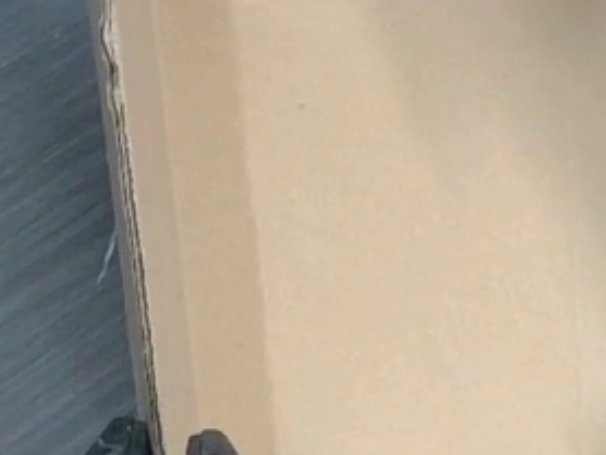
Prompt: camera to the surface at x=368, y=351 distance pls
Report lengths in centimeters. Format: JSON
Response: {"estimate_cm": 45.5}

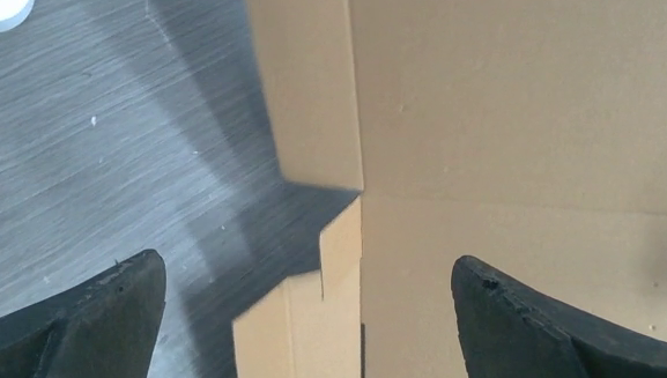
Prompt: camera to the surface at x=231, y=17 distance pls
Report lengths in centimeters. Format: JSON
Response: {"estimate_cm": 40.1}

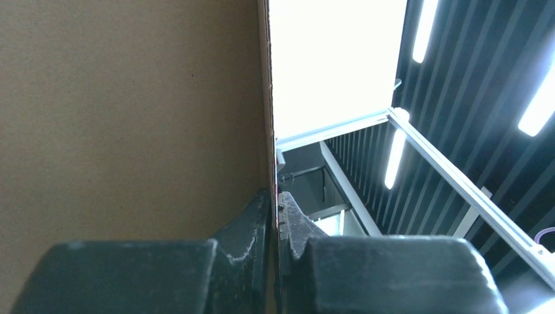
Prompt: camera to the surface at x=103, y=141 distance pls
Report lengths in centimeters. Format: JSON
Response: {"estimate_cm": 14.5}

